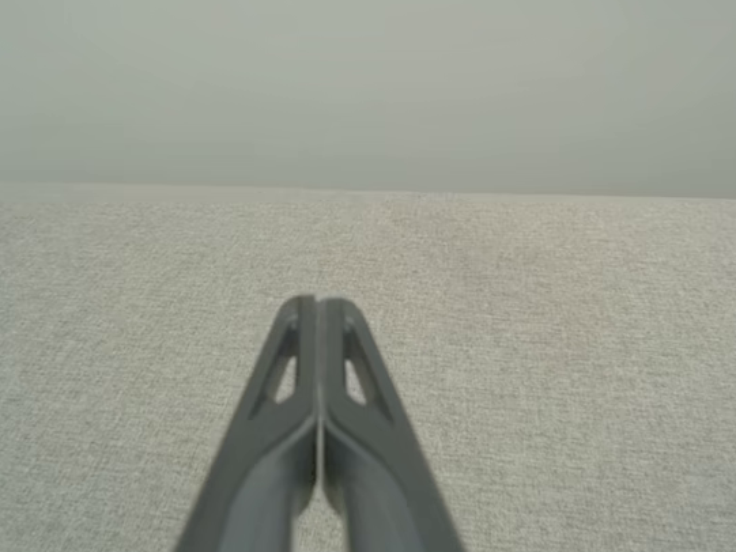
From this vantage point, how far off is the point at (482, 481), in inches? A rough figure will do. Answer in JSON.
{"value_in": 10}
So how much further back is the point at (600, 23) than the point at (230, 256), then, in inches? A rough figure will do. Answer in JSON.
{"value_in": 7}
what depth is the point at (17, 280) at
[inches] A rough figure will do. Answer in JSON.
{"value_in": 14}
Let me check the distance from the point at (153, 496) to the point at (600, 23). [inches] A rough figure will do. Answer in JSON.
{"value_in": 20}
Judging from the image, how far is the point at (86, 313) from the point at (230, 256), in inches? A rough figure will do. Answer in JSON.
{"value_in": 3}
